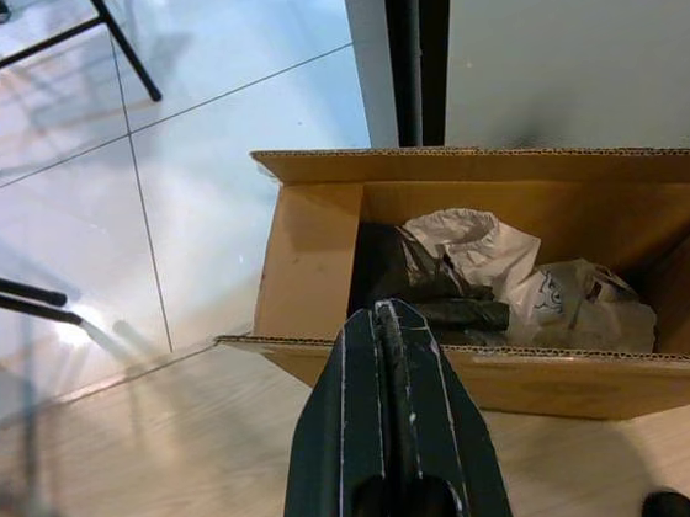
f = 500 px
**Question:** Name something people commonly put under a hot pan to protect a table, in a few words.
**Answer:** A trivet

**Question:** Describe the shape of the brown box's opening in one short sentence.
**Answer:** The opening of the box is rectangular.

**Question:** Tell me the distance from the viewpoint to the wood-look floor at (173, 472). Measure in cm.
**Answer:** It's 73.8 cm away.

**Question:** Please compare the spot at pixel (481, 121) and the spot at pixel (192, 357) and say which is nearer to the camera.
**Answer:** the spot at pixel (481, 121)

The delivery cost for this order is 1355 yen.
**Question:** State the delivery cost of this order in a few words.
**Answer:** 1355 yen

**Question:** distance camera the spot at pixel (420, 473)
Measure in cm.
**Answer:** I'd estimate 6.2 cm.

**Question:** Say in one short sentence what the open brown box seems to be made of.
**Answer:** It seems to be made of corrugated cardboard.

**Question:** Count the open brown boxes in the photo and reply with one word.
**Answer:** One

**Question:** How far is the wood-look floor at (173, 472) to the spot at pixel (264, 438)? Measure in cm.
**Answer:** Just about 14.6 cm.

